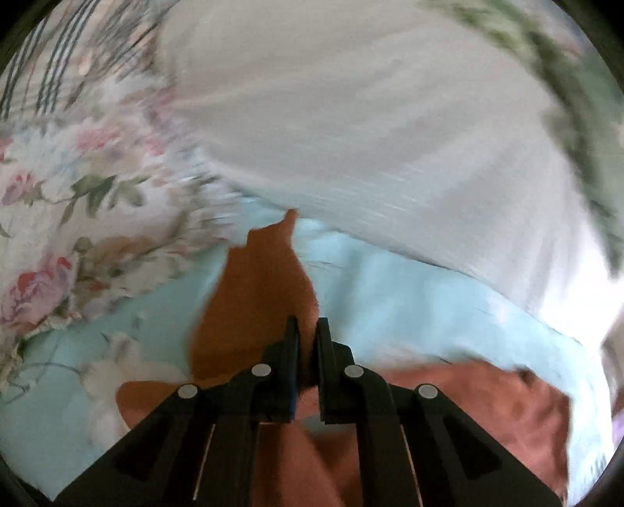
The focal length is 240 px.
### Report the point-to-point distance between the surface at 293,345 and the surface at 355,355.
15.7 cm.

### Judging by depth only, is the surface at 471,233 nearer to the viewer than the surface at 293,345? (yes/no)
No.

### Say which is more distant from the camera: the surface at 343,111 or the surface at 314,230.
The surface at 314,230.

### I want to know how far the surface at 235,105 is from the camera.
29.2 cm.

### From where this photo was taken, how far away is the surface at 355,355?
22.8 cm.

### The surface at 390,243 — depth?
34.9 cm.

